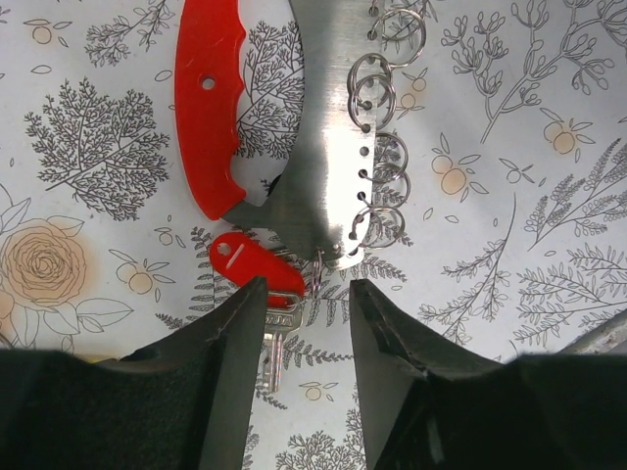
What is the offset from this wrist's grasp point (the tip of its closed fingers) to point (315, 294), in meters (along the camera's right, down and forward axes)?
(0.004, 0.008, 0.036)

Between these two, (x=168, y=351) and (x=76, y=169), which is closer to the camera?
(x=168, y=351)

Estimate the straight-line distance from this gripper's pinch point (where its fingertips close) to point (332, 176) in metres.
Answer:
0.056

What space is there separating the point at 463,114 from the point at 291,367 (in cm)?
14.8

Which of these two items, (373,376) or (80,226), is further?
(80,226)

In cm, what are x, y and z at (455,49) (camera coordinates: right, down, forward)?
(6.4, -8.8, 17.4)

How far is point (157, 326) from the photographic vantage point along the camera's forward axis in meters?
0.182

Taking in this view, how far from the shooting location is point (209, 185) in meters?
0.170

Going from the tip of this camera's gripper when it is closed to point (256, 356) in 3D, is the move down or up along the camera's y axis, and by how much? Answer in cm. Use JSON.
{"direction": "down", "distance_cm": 2.1}

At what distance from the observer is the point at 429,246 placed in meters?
0.186

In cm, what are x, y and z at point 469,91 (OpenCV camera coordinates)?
(7.2, -6.9, 17.7)

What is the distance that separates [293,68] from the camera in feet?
0.559

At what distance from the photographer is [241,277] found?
0.178m

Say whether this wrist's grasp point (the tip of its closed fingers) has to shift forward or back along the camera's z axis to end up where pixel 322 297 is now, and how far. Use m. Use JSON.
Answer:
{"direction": "forward", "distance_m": 0.036}

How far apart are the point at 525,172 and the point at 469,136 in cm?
3.4

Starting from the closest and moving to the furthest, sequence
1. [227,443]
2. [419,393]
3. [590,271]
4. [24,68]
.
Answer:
[419,393] < [227,443] < [24,68] < [590,271]

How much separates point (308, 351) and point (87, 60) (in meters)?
0.166

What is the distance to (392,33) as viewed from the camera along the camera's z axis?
17.1 cm

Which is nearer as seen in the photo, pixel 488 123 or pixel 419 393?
pixel 419 393

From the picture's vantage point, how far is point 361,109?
174 millimetres

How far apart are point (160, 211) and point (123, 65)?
0.066 metres

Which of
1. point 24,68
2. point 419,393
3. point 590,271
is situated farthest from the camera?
point 590,271

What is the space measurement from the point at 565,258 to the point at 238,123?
0.175m

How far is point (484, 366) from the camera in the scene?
6.8 centimetres

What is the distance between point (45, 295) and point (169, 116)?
0.334ft

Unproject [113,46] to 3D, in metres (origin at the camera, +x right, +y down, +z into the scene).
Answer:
(-0.088, -0.084, 0.164)

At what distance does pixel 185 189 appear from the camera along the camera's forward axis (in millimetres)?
174
